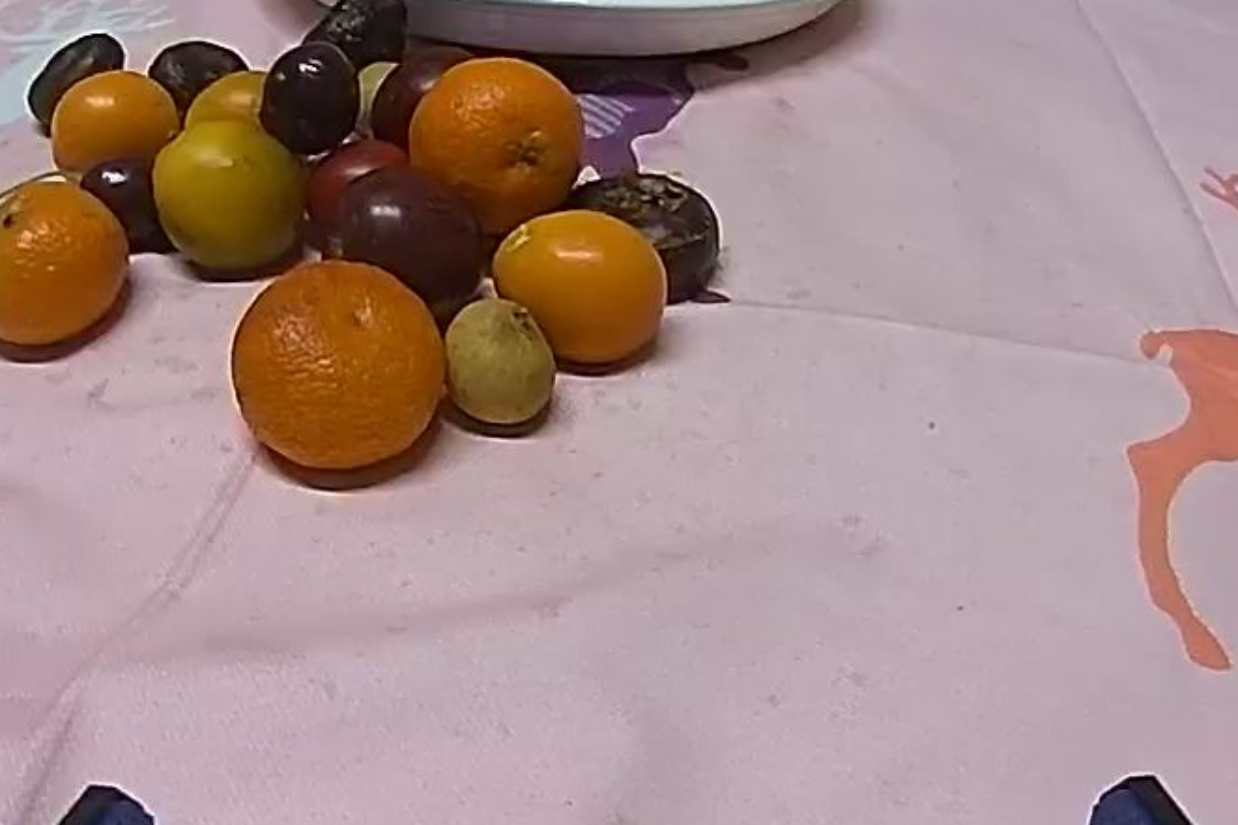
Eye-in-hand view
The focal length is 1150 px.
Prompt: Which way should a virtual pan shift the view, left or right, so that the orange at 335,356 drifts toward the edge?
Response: Right

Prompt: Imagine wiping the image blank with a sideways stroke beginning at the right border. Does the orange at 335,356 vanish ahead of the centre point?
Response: No

